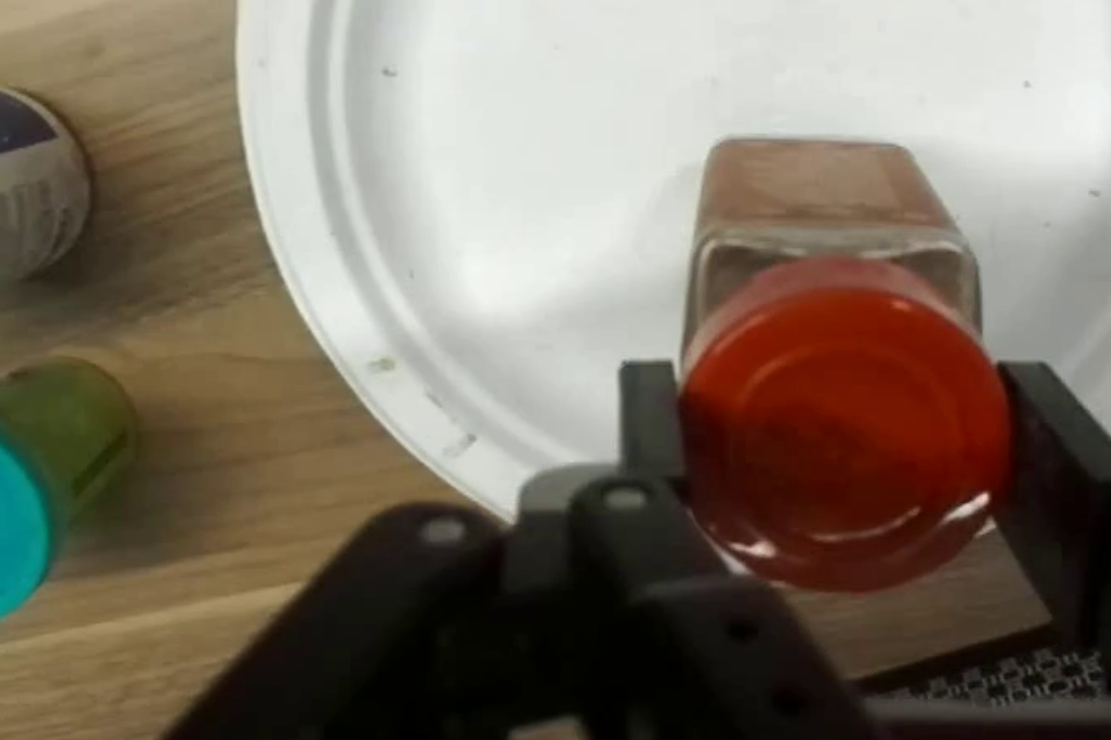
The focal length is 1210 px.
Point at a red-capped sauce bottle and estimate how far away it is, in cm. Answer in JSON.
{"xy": [845, 402], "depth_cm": 15.6}
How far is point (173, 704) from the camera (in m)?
0.33
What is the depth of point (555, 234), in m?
0.28
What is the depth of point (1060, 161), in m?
0.27
